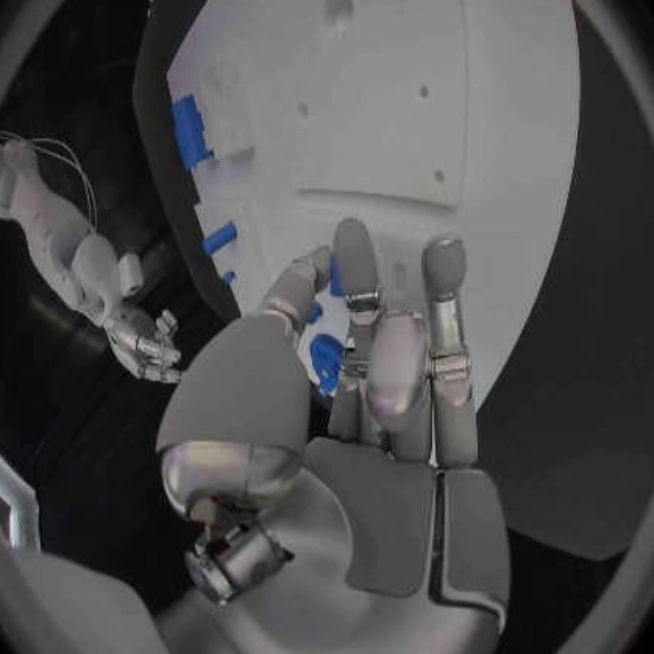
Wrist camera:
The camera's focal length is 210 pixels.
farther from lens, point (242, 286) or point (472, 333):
point (242, 286)
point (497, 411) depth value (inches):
5.3
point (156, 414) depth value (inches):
32.0
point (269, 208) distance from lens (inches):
6.8
